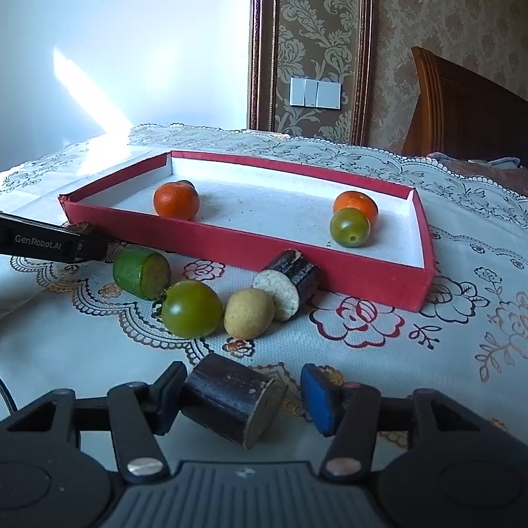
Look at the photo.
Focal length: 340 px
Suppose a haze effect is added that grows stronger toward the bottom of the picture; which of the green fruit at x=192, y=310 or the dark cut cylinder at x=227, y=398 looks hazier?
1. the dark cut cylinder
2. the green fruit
1

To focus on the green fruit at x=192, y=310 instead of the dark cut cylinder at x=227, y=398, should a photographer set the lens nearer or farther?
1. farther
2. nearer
1

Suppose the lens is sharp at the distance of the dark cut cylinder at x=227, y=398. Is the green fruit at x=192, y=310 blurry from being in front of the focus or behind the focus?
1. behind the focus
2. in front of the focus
1

